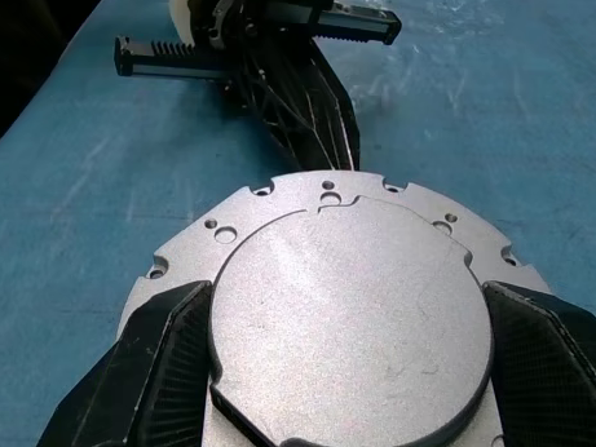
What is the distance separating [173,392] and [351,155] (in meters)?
0.11

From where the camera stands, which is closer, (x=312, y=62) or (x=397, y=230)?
(x=397, y=230)

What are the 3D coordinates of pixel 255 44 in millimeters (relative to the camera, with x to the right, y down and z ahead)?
(-16, -67, 193)

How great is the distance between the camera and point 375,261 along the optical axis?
0.10 m

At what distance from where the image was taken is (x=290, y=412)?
81mm

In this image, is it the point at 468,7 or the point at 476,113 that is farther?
the point at 468,7

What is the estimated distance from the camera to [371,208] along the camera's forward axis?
0.11m

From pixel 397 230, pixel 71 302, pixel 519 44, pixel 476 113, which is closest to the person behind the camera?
pixel 397 230

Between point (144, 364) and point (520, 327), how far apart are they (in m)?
0.06

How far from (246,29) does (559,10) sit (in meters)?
0.25

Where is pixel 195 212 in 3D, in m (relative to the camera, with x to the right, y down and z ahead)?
(-0.037, -0.004, 0.188)

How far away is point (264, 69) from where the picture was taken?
0.19 meters

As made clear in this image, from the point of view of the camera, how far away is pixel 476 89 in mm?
262

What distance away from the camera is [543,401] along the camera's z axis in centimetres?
7.8

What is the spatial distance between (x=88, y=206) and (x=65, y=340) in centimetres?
5.9

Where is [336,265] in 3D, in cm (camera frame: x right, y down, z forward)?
(0.8, 0.8, 10.1)

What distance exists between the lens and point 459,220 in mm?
119

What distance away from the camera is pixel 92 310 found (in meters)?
0.16

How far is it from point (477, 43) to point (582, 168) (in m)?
0.12

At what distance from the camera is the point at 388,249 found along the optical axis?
0.10 metres

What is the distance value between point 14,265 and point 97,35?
0.17 meters

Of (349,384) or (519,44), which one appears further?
(519,44)

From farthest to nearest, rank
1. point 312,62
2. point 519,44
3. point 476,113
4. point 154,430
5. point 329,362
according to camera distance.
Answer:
point 519,44 → point 476,113 → point 312,62 → point 329,362 → point 154,430
